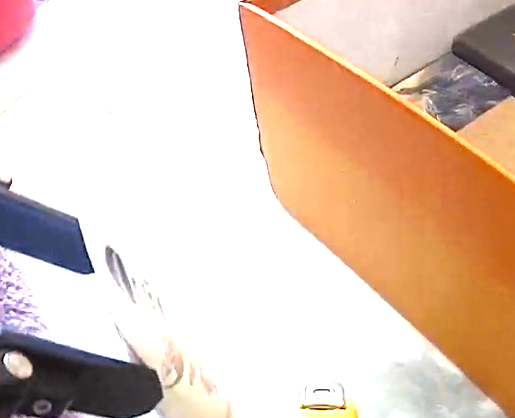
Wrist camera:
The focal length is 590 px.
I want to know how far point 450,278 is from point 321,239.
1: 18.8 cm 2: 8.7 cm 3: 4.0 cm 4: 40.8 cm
2: 8.7 cm
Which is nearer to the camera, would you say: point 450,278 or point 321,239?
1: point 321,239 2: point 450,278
2: point 450,278
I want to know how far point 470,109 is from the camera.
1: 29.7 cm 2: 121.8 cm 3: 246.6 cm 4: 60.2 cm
1: 29.7 cm
